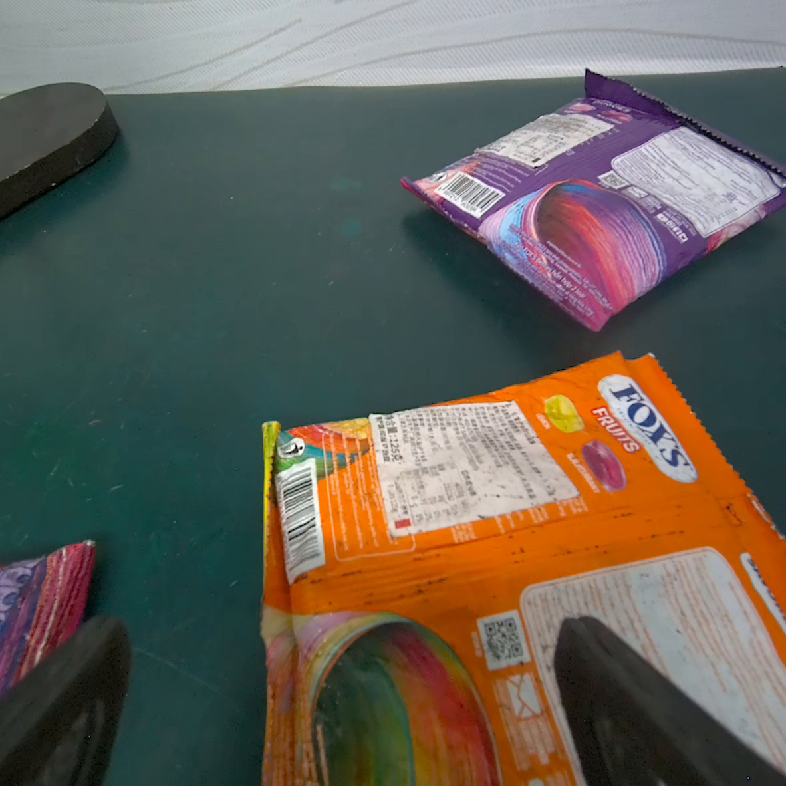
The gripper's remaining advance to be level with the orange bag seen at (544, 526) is 2 inches.
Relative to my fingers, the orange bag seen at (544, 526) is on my right.
